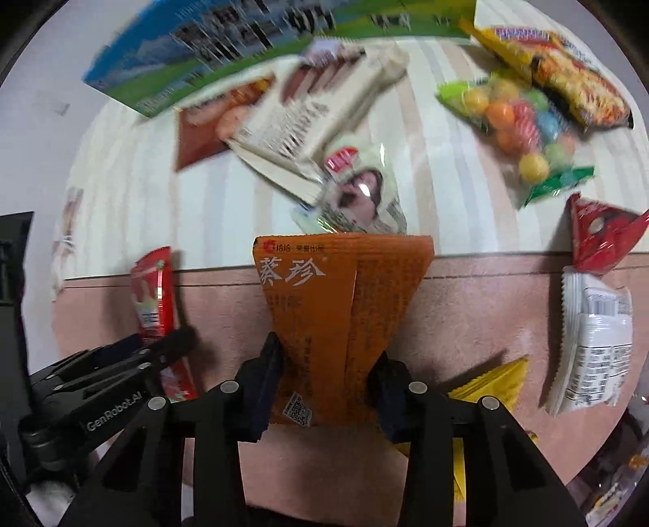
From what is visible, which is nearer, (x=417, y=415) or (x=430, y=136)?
(x=417, y=415)

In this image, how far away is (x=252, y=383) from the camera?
0.257ft

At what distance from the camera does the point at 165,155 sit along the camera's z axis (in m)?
0.18

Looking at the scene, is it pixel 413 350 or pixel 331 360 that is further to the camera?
pixel 413 350

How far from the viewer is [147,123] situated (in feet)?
0.64

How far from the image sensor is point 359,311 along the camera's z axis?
80 mm

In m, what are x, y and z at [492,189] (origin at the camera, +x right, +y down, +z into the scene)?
(0.097, -0.048, 0.112)

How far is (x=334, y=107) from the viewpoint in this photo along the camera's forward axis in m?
0.13

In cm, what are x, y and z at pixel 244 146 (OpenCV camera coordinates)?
(-5.3, -8.8, 15.2)

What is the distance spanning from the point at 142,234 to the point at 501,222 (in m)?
0.27

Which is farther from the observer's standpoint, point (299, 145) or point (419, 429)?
point (299, 145)

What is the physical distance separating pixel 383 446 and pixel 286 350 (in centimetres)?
11.6

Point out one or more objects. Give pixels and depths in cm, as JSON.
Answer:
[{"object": "orange packet", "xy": [341, 320], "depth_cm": 8.3}]

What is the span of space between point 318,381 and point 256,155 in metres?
0.14

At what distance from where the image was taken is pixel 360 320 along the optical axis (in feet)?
0.27

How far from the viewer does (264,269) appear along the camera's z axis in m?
0.08

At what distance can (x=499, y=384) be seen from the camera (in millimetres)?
100

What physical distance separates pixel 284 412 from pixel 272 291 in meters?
0.07
